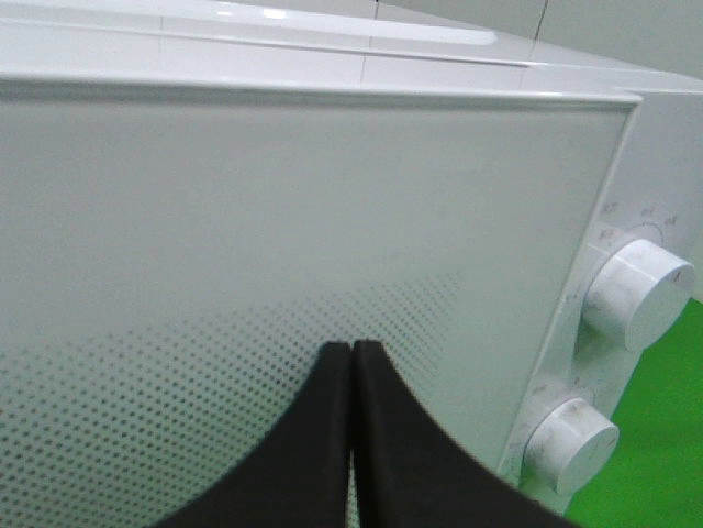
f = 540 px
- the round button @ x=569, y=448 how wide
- about 4.5 cm
